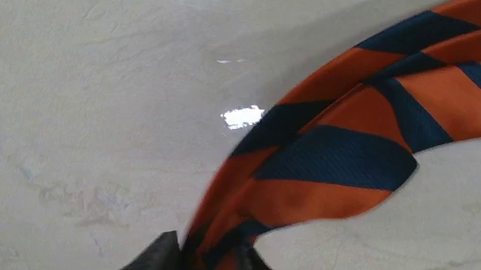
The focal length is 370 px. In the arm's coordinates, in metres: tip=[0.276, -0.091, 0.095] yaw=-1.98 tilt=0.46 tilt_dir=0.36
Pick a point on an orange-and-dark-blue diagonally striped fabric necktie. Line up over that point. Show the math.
Orange-and-dark-blue diagonally striped fabric necktie: at (434, 81)
Where the gripper would land: (256, 156)
Offset right in the image ≈ 0.080 m
Offset up in the image ≈ 0.053 m
Image right, in the arm's axes = (cos(yaw), sin(yaw)) = (cos(-1.98), sin(-1.98)) = (-0.398, -0.917)
Image up, in the arm's axes = (-sin(yaw), cos(yaw)) = (0.917, -0.398)
Move = offset right × image right + offset up × image up = 0.080 × (-0.398, -0.917) + 0.053 × (0.917, -0.398) = (0.017, -0.094) m
Goal = tip + move = (0.276, -0.091) + (0.017, -0.094) = (0.293, -0.185) m
Distance to move = √(0.017² + (-0.094)²) = 0.096 m
Already lined up (within 0.02 m)? 0.096 ≥ 0.02, so no
